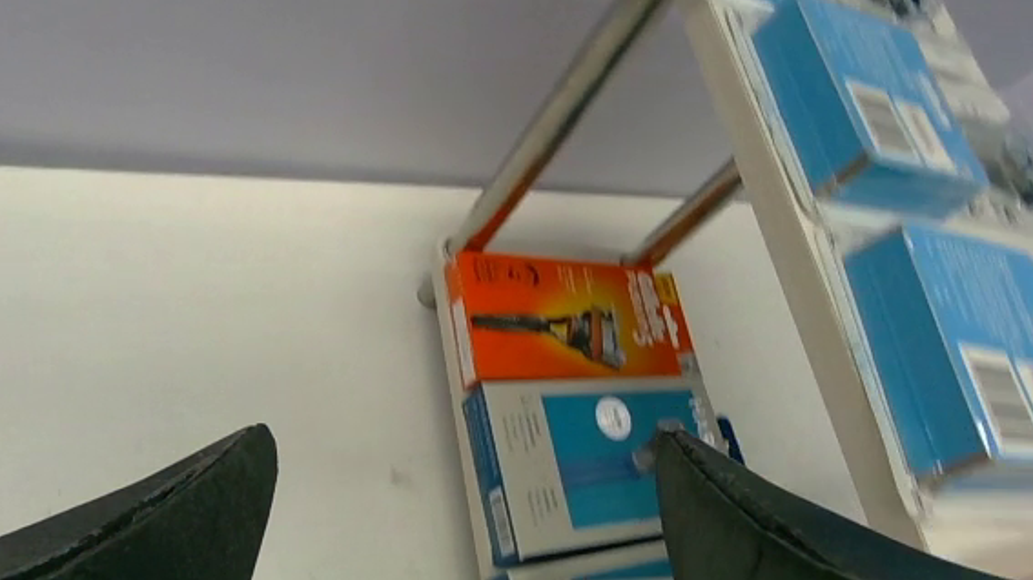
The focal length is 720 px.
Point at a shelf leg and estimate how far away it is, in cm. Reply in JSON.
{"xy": [711, 196], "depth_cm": 51.8}
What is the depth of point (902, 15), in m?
0.328
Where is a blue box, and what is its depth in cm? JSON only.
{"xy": [971, 345], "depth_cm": 21.3}
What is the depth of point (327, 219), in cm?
58.5
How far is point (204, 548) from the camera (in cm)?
11.2
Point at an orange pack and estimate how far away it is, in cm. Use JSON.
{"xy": [534, 318], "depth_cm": 51.3}
